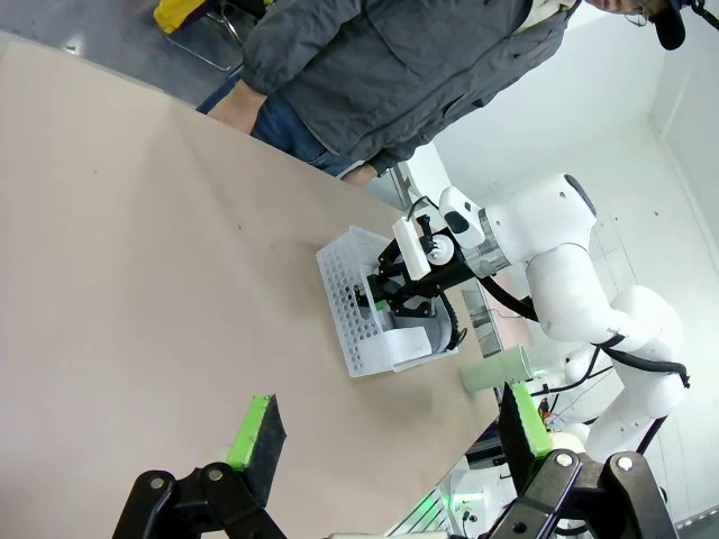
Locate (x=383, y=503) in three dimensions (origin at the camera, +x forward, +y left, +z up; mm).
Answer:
(502, -34, -315)

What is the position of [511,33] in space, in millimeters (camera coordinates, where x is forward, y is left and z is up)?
(592, -267, 426)

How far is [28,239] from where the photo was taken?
0.25 meters

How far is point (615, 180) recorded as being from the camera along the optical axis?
280.6 centimetres

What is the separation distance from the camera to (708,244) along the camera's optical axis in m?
2.31

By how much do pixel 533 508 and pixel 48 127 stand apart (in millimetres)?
439

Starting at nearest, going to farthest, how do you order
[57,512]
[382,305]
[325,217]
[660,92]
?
1. [57,512]
2. [382,305]
3. [325,217]
4. [660,92]

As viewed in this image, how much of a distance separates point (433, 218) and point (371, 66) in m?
0.31

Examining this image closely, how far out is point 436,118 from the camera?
0.79 m

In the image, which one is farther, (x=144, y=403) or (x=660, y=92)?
(x=660, y=92)

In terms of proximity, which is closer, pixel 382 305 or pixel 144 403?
pixel 144 403

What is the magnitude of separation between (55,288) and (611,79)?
3.13m

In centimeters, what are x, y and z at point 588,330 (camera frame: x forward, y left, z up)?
(44.9, -28.4, -6.8)

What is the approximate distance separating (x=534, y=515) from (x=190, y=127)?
52.8cm

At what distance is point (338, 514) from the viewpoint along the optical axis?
42.5 centimetres

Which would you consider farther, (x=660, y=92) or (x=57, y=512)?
(x=660, y=92)

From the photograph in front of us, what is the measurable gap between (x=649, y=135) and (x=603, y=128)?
461 mm

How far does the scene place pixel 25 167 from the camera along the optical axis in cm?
25.8

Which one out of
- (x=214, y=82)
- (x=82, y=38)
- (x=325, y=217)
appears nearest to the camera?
(x=325, y=217)

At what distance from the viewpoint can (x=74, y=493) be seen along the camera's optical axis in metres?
0.21

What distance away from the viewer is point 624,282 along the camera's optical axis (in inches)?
105.74

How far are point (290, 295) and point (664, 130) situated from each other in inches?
135.23

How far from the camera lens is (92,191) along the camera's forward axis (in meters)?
0.32
